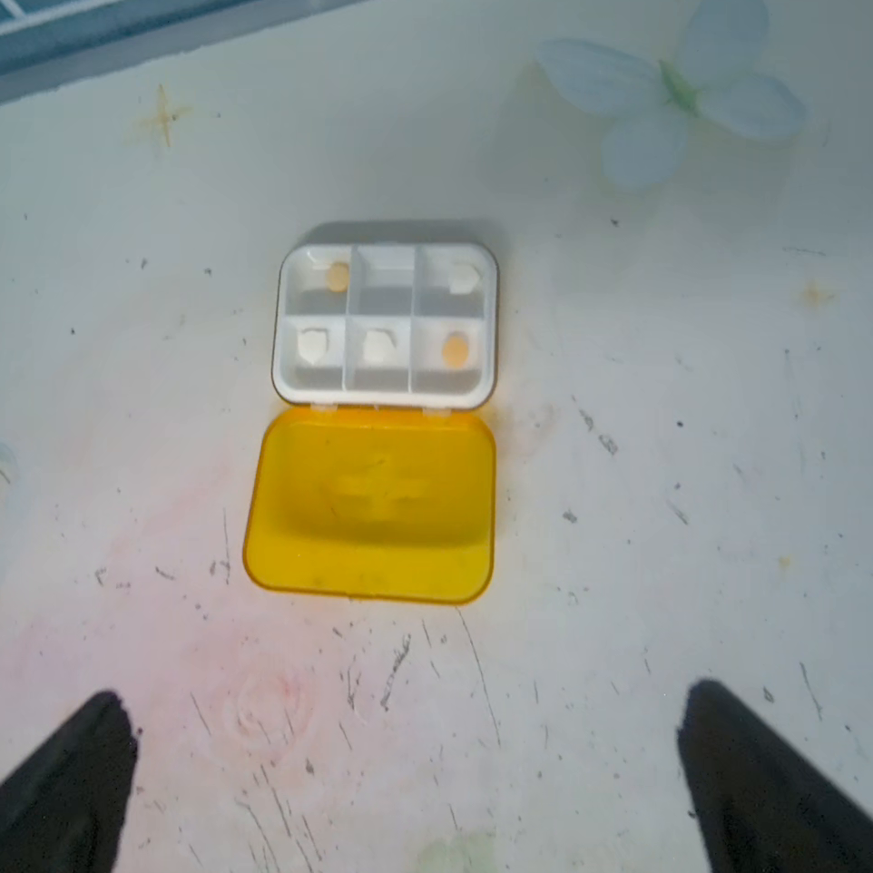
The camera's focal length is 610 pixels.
Euclidean distance, fingertips → the orange-lidded pillbox at (377, 410)? (in mm)
Answer: 176 mm
